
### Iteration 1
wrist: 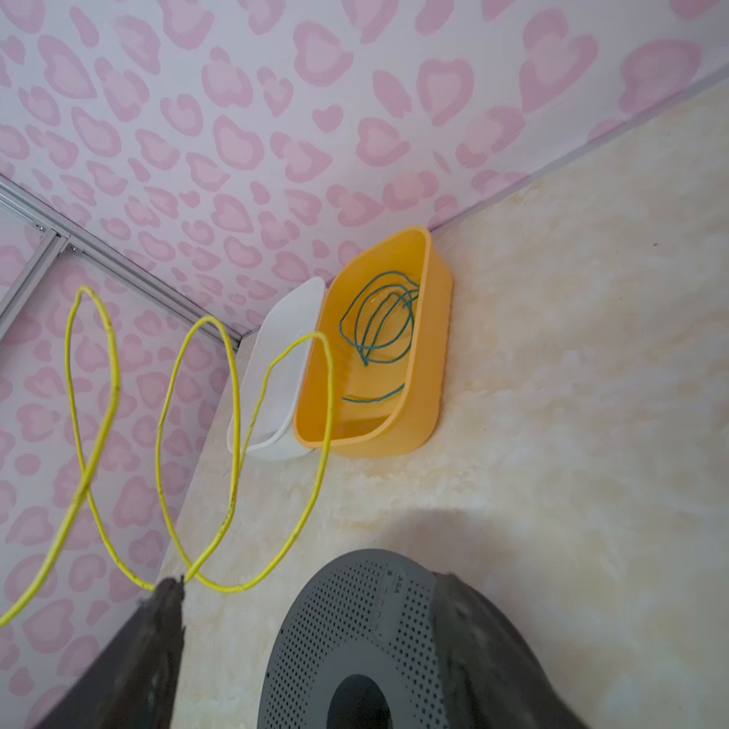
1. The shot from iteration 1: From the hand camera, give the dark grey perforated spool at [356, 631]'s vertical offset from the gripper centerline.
Down 190 mm.

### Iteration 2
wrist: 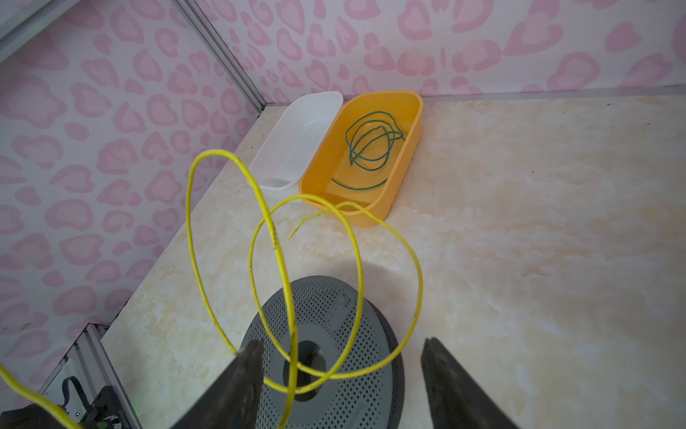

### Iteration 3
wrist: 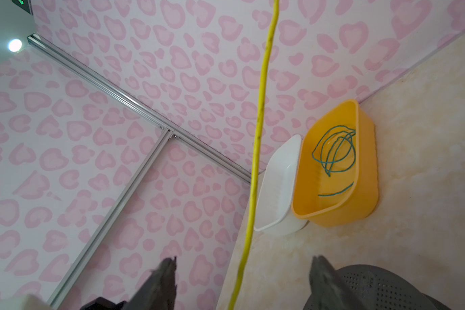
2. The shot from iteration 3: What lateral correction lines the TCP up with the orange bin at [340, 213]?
Right 165 mm.
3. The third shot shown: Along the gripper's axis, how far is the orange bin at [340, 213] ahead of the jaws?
216 mm.
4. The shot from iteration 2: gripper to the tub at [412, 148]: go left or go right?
Right.
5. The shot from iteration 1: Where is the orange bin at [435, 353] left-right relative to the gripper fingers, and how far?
Right 131 mm.
